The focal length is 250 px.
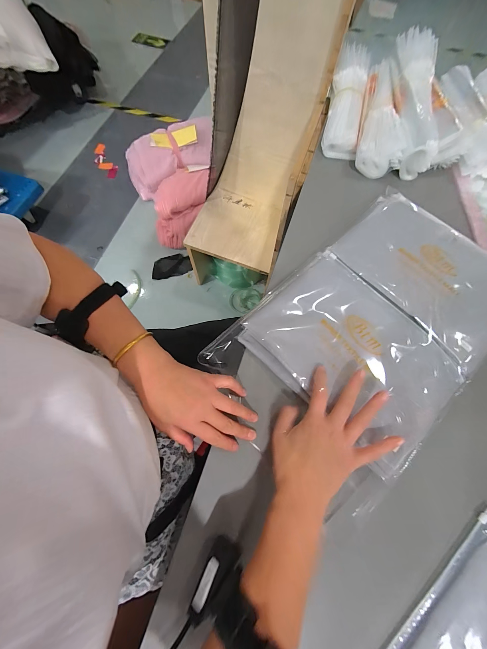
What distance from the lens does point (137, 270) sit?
122.2 cm

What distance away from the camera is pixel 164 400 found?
1.061ft

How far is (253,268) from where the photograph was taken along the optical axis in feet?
2.929

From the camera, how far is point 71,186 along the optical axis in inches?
55.09

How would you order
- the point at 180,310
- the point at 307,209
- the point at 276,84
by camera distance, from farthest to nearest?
the point at 180,310 → the point at 276,84 → the point at 307,209

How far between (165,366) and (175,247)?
3.315ft

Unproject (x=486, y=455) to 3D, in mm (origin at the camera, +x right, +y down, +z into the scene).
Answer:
(409, 221, 414)

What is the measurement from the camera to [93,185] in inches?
55.02

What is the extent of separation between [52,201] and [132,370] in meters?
1.605

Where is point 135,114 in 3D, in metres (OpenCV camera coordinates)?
(-0.701, -1.362, 1.591)

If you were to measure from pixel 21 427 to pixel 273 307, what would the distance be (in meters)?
0.313

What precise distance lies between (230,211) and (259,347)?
2.553ft

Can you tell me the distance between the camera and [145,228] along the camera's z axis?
1.282 metres

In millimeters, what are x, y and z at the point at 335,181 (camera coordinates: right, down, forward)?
(196, -304, 521)

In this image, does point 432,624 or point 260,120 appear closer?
point 432,624

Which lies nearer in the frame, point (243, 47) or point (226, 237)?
point (243, 47)

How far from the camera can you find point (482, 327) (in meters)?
0.380

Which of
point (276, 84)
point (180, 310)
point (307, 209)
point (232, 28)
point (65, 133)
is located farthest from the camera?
point (65, 133)

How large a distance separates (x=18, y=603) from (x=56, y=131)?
2.143 m

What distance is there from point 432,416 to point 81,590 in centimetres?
40.7

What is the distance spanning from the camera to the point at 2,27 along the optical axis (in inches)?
42.76

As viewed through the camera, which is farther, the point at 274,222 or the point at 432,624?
the point at 274,222

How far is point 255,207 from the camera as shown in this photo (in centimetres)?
100.2
